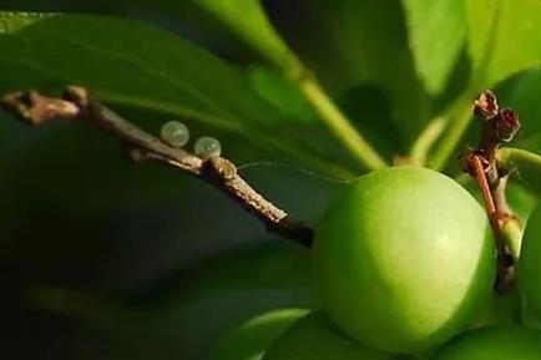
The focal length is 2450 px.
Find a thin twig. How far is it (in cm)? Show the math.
Location: (496, 182)
Endpoints: (486, 92), (506, 289)
Span in pixels = sqrt((506 - 486)**2 + (289 - 92)**2) = 198 px
Physical span ~ 2.8 cm
Depth = focal length * physical span / span in pixels = 2450 * 2.8 / 198 = 34.6 cm
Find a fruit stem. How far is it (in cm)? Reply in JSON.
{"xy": [529, 162], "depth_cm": 36.3}
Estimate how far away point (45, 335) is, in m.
0.57
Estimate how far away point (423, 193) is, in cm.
33.7
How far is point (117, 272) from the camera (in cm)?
58.6
